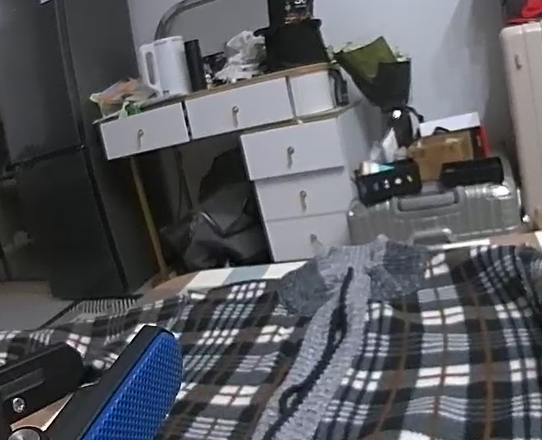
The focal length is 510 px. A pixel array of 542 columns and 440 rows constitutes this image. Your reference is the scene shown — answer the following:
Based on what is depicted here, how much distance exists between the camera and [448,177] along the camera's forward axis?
1261mm

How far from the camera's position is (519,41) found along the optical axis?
120.5 centimetres

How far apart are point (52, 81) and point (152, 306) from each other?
1.52 meters

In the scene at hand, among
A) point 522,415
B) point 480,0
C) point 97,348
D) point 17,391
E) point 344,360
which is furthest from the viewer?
point 480,0

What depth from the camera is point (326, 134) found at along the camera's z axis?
1537 mm

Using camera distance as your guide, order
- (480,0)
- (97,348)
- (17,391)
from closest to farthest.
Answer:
(17,391) → (97,348) → (480,0)

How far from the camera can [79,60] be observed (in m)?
1.84

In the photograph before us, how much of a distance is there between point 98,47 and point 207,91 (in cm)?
67.1

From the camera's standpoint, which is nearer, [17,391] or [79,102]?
[17,391]

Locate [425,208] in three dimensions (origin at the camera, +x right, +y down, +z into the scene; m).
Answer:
(0.387, -0.027, 1.233)

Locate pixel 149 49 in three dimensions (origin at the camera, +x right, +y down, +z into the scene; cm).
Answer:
(-44.0, -56.8, 164.5)

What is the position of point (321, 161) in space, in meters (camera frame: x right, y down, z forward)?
(0.157, -0.183, 1.565)

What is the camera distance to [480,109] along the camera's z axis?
1725 millimetres

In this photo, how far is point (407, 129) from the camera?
1.54 meters

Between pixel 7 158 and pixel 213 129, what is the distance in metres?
1.23

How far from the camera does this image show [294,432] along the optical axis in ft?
1.10

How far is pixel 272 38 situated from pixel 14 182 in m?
1.49

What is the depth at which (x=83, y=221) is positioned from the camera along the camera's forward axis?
1.96m

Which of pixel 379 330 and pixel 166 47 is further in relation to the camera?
pixel 166 47

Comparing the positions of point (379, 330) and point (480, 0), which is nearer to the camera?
point (379, 330)

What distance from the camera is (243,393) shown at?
42.5cm

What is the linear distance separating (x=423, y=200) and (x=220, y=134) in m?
0.75

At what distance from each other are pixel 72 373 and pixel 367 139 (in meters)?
1.67
